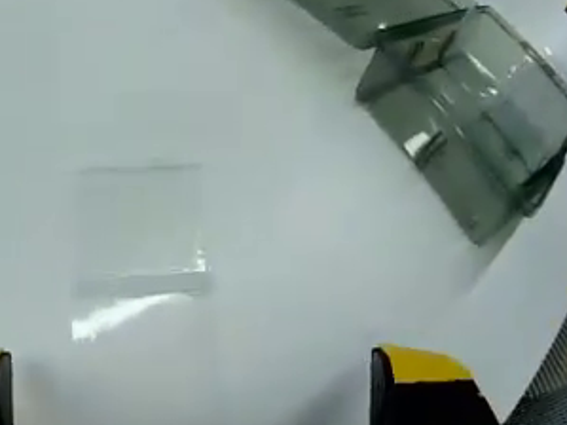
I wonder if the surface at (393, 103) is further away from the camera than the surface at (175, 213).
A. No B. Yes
B
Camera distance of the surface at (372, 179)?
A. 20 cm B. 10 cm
A
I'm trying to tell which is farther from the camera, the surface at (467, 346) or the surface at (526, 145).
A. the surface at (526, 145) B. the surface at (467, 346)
A
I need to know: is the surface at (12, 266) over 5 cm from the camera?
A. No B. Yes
B
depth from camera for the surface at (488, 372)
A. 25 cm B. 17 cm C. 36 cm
B
